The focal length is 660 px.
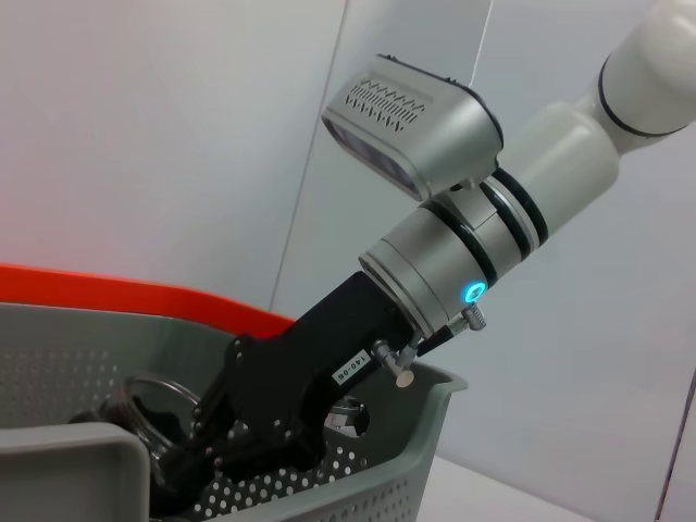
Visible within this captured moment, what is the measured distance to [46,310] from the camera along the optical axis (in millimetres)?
431

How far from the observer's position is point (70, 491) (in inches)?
6.33

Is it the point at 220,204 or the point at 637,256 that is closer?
the point at 220,204

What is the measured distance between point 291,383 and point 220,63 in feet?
1.024

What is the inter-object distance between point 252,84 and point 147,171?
0.136 meters

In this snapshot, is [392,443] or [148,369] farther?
[148,369]

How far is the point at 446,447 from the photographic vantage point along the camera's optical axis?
97.5cm

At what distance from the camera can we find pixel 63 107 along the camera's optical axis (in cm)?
43.6

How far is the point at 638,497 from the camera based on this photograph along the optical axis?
0.842m

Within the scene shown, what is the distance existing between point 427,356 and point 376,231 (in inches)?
9.95

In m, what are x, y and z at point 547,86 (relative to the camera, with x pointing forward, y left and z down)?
(0.954, -0.295, -0.256)

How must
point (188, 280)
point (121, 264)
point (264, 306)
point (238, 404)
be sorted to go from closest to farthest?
point (238, 404)
point (121, 264)
point (188, 280)
point (264, 306)

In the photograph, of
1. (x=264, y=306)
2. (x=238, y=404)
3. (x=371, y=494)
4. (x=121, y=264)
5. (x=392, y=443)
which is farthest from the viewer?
(x=264, y=306)

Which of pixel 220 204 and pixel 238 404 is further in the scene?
pixel 220 204

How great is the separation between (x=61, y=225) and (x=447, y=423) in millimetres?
681

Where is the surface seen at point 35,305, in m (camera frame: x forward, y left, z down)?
(0.426, 0.195, 0.025)

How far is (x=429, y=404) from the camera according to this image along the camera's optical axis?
1.131 feet

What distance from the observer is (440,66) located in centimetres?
90.5

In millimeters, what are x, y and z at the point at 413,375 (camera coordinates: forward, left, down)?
(426, -47, 71)

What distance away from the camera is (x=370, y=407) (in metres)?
0.442

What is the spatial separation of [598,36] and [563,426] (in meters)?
0.536

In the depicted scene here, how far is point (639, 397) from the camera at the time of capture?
0.857 m
